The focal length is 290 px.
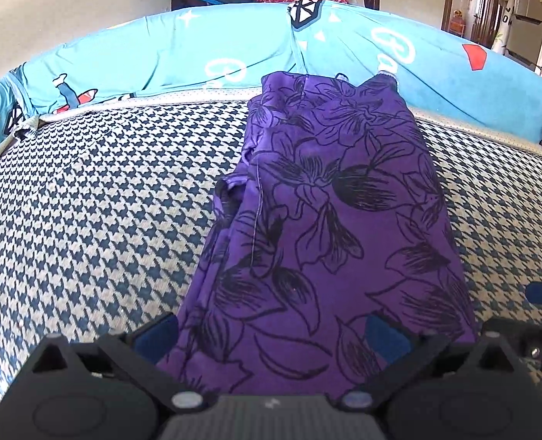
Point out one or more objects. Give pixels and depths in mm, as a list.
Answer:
- coarse woven houndstooth cover (91, 212): 296 mm
- turquoise sheet (196, 54): 455 mm

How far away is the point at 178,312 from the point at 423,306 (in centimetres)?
18.8

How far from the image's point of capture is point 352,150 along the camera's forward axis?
29.1 cm

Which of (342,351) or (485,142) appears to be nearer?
(342,351)

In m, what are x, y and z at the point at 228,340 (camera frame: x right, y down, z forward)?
(-0.029, 0.083, 0.184)

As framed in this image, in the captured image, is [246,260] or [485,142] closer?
[246,260]

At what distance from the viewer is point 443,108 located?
0.441 meters

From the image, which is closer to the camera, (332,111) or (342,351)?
(342,351)

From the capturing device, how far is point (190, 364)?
6.62 inches

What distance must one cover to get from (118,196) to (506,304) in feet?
1.456

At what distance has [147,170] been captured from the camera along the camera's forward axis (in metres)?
0.343

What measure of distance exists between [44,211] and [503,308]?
54.9 cm

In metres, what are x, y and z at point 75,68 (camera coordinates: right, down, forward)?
(-0.432, -0.351, 0.467)

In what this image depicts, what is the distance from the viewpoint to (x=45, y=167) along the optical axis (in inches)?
14.49

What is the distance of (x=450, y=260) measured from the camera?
0.216 metres

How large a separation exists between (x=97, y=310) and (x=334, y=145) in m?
0.288

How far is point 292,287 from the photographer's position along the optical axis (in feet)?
0.705

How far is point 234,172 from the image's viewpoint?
311mm
